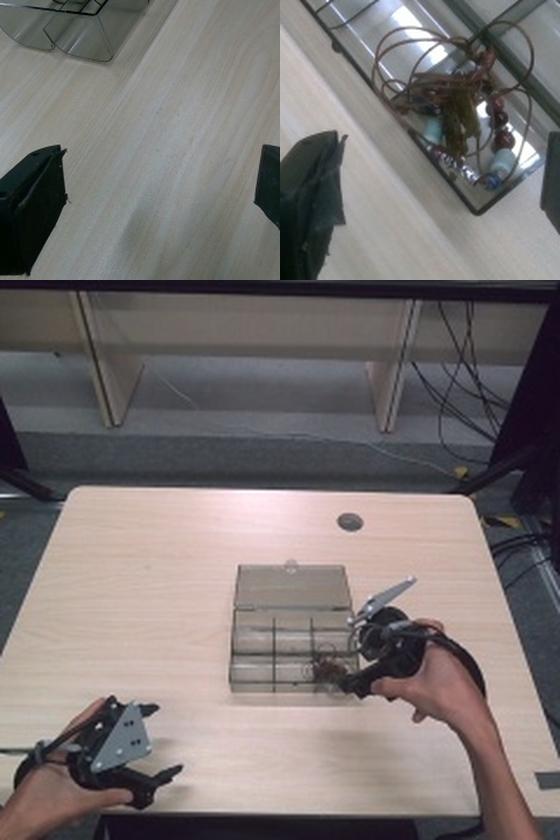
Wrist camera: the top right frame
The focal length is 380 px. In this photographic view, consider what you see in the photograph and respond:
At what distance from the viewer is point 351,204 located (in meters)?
0.19

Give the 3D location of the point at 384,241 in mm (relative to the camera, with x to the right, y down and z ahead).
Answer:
(-18, 50, 185)

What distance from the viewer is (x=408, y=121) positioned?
0.621 ft

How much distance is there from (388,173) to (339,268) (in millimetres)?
52

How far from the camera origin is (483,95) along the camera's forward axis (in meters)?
0.19

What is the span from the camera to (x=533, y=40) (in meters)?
0.20

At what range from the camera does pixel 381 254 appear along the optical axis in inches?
7.24

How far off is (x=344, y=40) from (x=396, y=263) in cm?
12.0

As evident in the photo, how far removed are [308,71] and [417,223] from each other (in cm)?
9.9

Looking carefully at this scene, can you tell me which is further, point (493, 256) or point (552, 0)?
point (552, 0)

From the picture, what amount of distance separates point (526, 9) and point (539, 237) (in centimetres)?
11.5

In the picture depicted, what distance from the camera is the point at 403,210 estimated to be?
0.19m

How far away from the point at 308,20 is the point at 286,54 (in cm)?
2.3

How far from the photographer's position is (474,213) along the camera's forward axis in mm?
179

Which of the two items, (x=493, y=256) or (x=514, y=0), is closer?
(x=493, y=256)

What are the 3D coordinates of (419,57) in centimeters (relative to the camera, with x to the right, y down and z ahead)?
(-0.1, -4.4, 20.0)

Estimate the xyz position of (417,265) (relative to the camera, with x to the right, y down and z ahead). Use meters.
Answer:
(-0.001, 0.060, 0.183)

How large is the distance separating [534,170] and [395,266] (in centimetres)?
8.2

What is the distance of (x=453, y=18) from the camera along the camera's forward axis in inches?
8.01

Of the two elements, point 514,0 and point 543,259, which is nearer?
point 543,259

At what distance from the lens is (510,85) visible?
194mm
